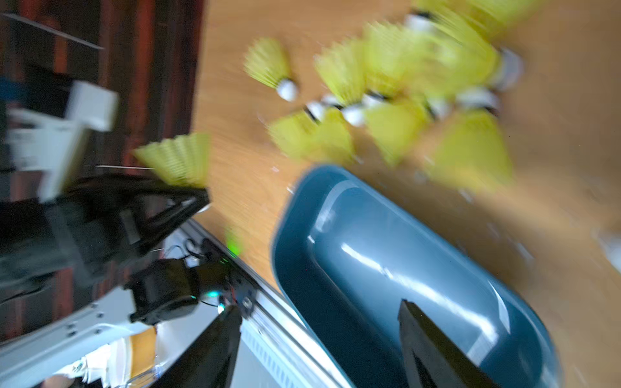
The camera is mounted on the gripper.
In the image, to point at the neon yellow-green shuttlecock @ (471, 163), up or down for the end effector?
up
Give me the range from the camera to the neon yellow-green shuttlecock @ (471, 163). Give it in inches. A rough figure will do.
7 inches
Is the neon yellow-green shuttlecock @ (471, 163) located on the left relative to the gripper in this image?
nope
